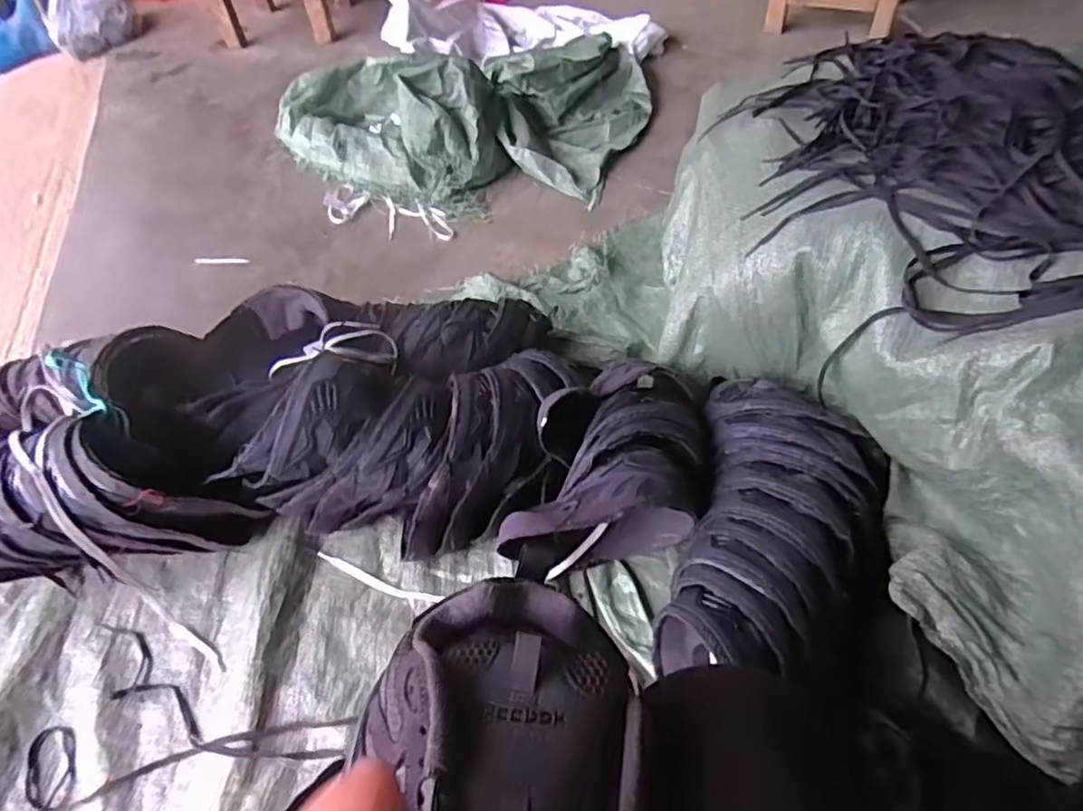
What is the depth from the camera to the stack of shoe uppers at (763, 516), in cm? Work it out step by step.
Edge pixels: (770, 380), (770, 672)
Actual size parallel to the image plane ≈ 30.8 cm
Apparent size = 672 - 380 = 292 px
Focal length ≈ 660 px
Depth = focal length * actual size / apparent size = 660 * 30.8 / 292 = 69.6 cm
